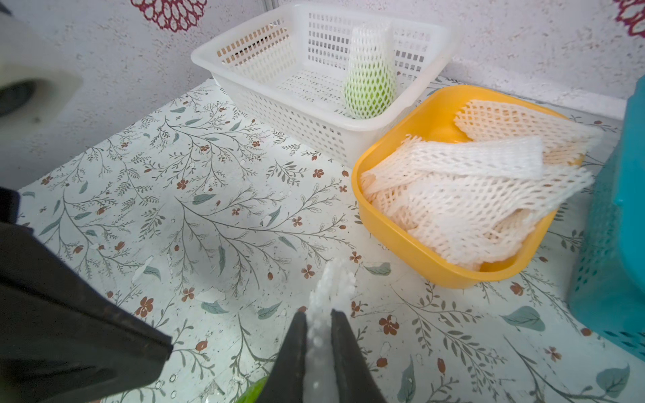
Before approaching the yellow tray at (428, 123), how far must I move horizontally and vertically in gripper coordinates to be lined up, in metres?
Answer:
0.152 m to the right, 0.032 m up
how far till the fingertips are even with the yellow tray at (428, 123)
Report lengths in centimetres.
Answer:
26.9 cm
